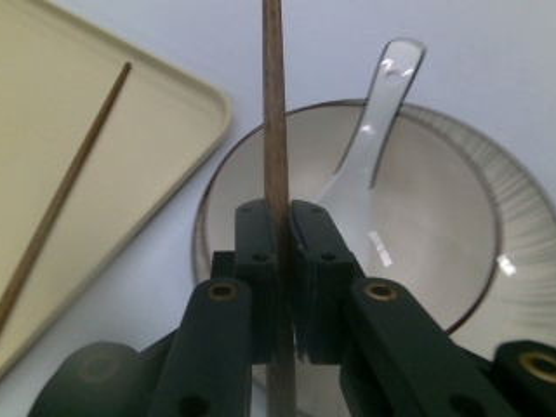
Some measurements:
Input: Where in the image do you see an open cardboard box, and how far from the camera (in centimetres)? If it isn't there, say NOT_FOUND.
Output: NOT_FOUND
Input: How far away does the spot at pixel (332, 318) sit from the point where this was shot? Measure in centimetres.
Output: 7.7 cm
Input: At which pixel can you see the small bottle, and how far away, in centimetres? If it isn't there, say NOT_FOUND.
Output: NOT_FOUND
